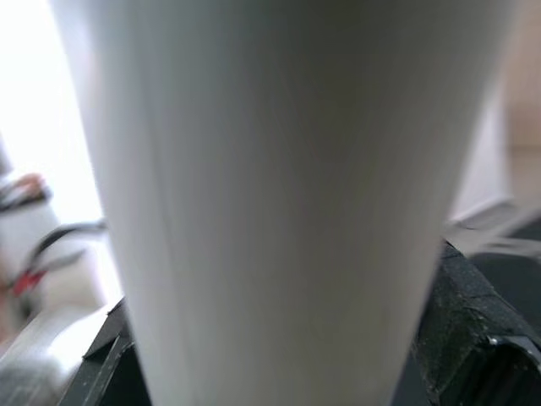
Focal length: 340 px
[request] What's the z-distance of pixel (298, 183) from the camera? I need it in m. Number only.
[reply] 0.05
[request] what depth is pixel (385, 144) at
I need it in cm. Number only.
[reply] 4
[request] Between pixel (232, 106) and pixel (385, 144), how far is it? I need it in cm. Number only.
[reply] 2
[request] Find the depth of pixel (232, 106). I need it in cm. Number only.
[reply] 4
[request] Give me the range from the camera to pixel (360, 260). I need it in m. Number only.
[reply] 0.05
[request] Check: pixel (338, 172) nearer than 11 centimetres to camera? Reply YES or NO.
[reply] YES
